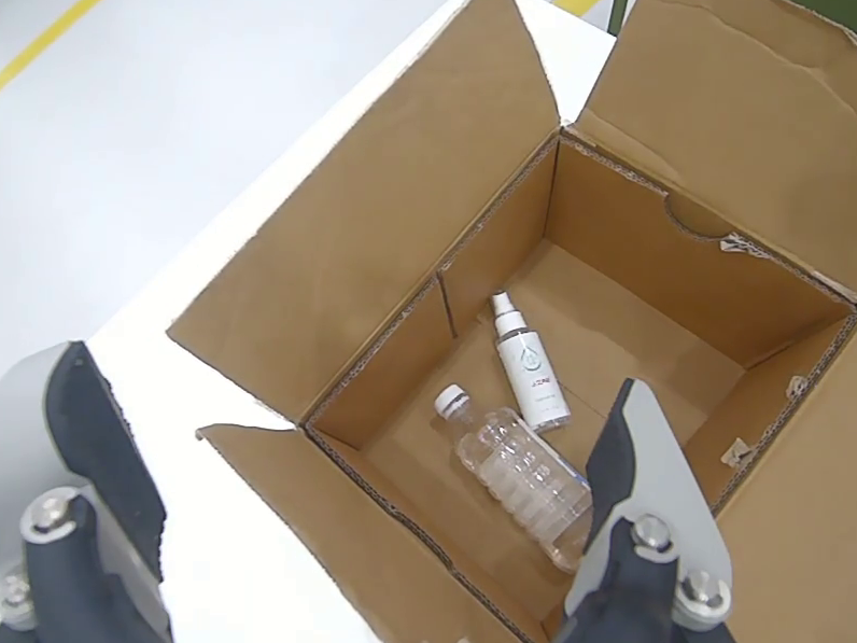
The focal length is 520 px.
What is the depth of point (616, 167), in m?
0.37
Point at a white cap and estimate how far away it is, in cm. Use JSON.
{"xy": [451, 395], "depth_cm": 46.3}
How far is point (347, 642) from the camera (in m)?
0.47
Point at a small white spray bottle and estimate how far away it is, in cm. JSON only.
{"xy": [523, 355], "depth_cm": 46.4}
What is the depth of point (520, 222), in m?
0.44
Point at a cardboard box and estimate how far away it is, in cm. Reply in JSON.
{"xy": [753, 163], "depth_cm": 31.9}
